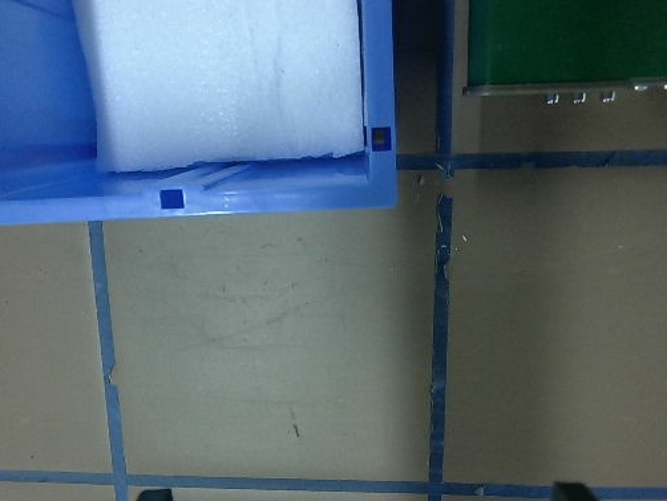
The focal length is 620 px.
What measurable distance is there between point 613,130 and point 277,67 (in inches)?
8.42

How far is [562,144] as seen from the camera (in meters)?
0.40

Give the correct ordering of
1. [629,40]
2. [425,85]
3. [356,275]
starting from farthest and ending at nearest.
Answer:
[356,275]
[425,85]
[629,40]

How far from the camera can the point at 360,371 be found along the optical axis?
0.44m

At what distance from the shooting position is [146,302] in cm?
43.5

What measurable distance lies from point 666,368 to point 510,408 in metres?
0.11

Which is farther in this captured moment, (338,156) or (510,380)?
(510,380)

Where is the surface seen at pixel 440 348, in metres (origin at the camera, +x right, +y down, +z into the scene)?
(0.075, 0.069, 0.431)

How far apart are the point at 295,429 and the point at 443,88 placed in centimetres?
25.9

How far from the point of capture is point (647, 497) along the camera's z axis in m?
0.45

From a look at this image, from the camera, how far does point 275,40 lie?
0.37 meters

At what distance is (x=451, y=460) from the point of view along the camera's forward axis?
0.45m

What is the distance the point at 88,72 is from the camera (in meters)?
0.38

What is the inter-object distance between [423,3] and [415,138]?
0.08 metres

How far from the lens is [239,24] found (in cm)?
36.6

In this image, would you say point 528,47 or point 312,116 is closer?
point 528,47

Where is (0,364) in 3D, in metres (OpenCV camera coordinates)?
(-0.250, 0.086, 0.449)

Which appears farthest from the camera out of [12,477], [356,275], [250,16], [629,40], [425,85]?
[12,477]

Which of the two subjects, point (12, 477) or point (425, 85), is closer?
point (425, 85)

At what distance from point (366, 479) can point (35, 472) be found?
10.16 inches

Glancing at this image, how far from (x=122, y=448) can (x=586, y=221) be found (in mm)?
370

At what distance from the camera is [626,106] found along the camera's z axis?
395 millimetres

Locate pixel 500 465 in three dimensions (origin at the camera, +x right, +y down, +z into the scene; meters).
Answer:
(0.121, 0.157, 0.447)
